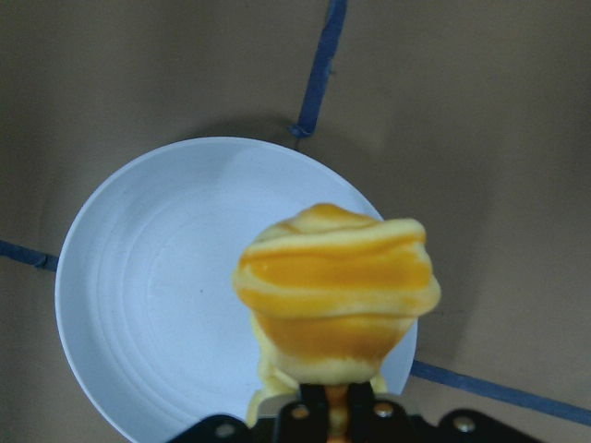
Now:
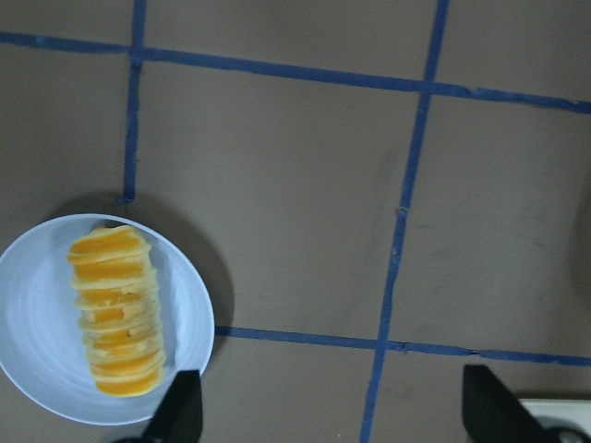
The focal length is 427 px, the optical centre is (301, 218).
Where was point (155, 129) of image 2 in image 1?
[372, 25]
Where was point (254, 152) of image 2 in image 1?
[522, 86]
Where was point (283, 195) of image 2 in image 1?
[552, 163]
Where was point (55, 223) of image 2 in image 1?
[195, 148]
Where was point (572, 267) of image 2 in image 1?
out of view
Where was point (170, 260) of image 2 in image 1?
hidden
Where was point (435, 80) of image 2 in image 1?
out of view
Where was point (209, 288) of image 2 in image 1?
hidden
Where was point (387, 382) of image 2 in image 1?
out of view
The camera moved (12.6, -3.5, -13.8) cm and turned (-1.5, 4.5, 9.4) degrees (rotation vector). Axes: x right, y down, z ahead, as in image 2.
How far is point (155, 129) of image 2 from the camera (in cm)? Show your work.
Match in image 1: (372, 25)
Lens distortion: small
Corrected for the turn = (372, 25) rotated by (1.5, -4.5, -9.4) degrees = (305, 6)
Parallax in x = 305 − 155 = 150 px
Pixels from centre = 305 − 301 = 4 px
Depth = (focal length × move right − pixels from centre × move ahead) ÷ parallax = (427 × 12.6 − 4 × (-13.8)) ÷ 150 = (5380.2 − (-55.2)) ÷ 150 = 5435.4 ÷ 150 = 36.2 cm
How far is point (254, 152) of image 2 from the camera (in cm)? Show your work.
Match in image 1: (522, 86)
Lens distortion: small
Corrected for the turn = (522, 86) rotated by (1.5, -4.5, -9.4) degrees = (459, 48)
Parallax in x = 459 − 254 = 205 px
Pixels from centre = 459 − 301 = 158 px
Depth = (focal length × move right − pixels from centre × move ahead) ÷ parallax = (427 × 12.6 − 158 × (-13.8)) ÷ 205 = (5380.2 − (-2180.4)) ÷ 205 = 7560.6 ÷ 205 = 36.9 cm
